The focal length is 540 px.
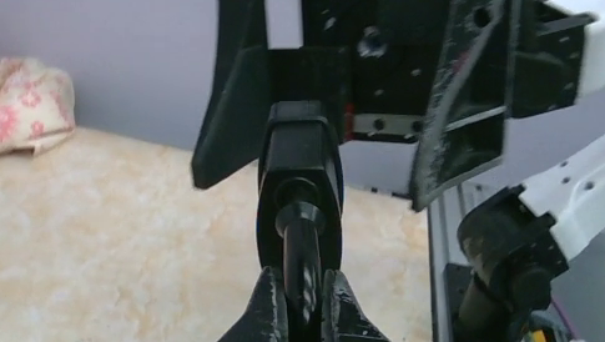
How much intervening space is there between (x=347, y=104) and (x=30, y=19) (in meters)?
0.691

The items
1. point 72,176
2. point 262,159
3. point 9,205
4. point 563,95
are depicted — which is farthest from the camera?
point 72,176

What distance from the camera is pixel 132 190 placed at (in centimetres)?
65.8

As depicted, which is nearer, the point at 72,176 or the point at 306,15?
the point at 306,15

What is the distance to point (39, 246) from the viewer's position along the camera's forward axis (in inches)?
21.53

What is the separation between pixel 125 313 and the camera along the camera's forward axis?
0.487m

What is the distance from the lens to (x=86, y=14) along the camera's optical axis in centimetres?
77.6

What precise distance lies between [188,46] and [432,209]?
40.5 cm

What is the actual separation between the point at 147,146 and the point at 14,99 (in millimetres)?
176

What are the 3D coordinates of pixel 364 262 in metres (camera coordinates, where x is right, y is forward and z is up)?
(0.071, 0.609, -0.105)

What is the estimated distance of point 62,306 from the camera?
484 millimetres

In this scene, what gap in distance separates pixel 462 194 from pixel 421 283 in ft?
0.740

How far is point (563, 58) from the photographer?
0.335 m

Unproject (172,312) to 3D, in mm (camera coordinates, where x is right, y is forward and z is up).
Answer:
(-122, 498, -133)

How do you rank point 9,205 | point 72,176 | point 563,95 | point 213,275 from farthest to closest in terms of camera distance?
point 72,176 → point 9,205 → point 213,275 → point 563,95

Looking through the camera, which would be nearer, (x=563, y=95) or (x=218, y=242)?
(x=563, y=95)

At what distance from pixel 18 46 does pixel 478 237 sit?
0.720 meters

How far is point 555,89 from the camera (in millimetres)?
335

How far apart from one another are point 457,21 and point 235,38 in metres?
0.101

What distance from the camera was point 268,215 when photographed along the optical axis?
0.514ft

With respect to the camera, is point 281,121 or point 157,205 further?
point 157,205

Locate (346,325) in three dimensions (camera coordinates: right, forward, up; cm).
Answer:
(0.9, 10.4, -3.0)

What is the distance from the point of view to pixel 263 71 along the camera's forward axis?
0.267 m
